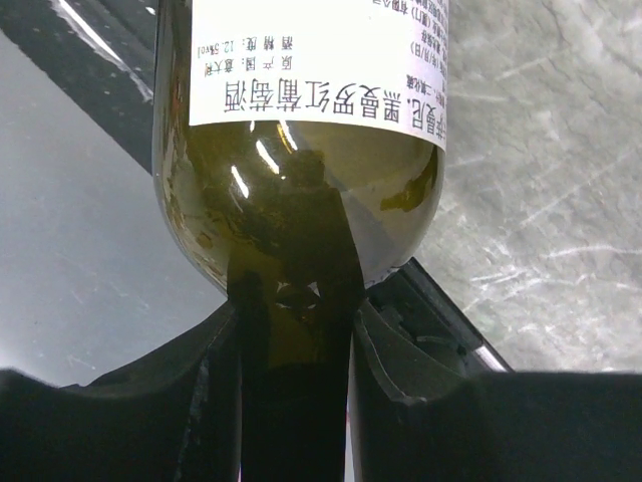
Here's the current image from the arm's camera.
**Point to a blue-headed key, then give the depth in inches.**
I don't see any blue-headed key in this image.

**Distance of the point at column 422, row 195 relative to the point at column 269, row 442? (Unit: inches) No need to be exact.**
It's about 3 inches.

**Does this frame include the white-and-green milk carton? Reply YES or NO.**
NO

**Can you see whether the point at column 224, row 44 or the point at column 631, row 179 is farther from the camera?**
The point at column 631, row 179, I'd say.

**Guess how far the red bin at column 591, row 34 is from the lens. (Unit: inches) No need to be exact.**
There isn't a red bin in this view.

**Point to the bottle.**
column 305, row 151

